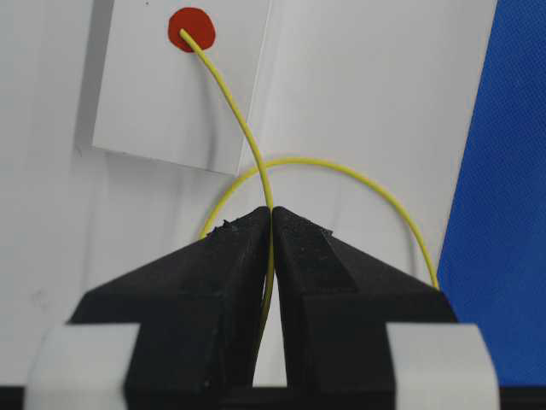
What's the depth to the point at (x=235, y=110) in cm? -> 18.0 centimeters
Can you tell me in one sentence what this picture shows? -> A dark two-fingered gripper is over a thin yellow cord that curves across a white surface and reaches a red spot on a white block, with a blue area at the right.
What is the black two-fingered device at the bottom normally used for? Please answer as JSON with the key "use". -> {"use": "gripping and moving objects"}
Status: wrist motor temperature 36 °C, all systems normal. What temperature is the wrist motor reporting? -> 36 °C
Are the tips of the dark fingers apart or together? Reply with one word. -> Together
